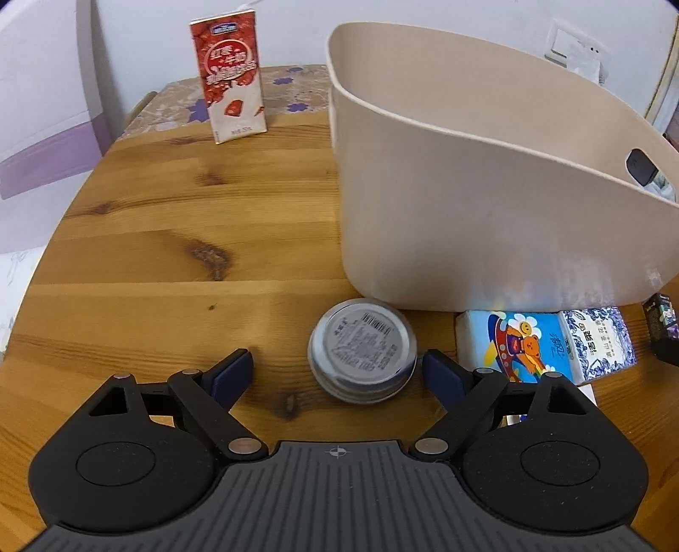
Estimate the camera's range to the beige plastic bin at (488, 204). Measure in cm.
About 9.1 cm from the camera.
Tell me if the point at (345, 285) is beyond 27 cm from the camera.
nope
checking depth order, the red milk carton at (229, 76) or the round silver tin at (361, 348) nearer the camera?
The round silver tin, by the look of it.
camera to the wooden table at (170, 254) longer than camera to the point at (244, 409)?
yep
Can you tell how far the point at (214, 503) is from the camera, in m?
Estimated at 0.042 m.
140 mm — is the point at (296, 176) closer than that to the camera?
nope
